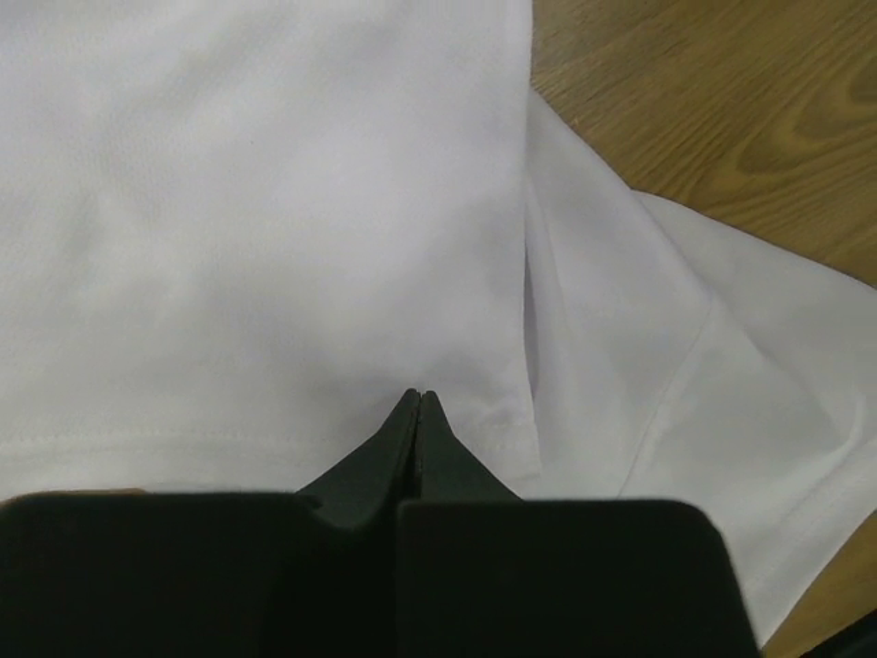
sideways alignment to the white cloth near (272, 204)	3.6 cm left
estimated depth of the white cloth near (272, 204)	13.4 cm
